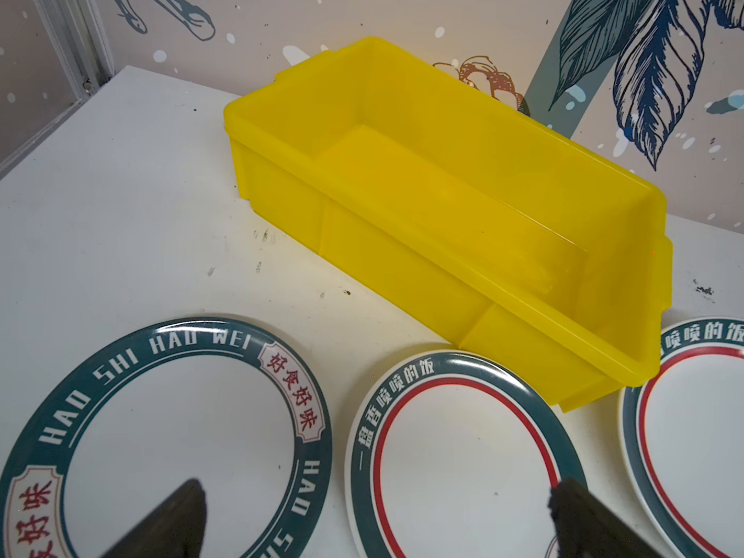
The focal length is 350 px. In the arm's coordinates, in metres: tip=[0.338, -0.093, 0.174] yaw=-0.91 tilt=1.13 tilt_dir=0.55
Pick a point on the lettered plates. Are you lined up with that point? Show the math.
Lettered plates: at (180, 422)
Going straight down, the gripper lands at: (313, 546)
Gap right in the image ≈ -0.095 m
Gap up in the image ≈ 0.064 m
Image right, in the arm's axes = (cos(yaw), sin(yaw)) = (cos(-0.91), sin(-0.91)) = (0.614, -0.790)
Image up, in the arm's axes = (-sin(yaw), cos(yaw)) = (0.790, 0.614)
Move = gap right * image right + gap up * image up = -0.095 * (0.614, -0.790) + 0.064 * (0.790, 0.614) = (-0.008, 0.114) m
New position = tip + move = (0.338, -0.093) + (-0.008, 0.114) = (0.330, 0.021) m
Length of the move = sqrt((-0.008)^2 + 0.114^2) = 0.114 m
Lined up (within 0.02 m)? 0.114 >= 0.02, so no
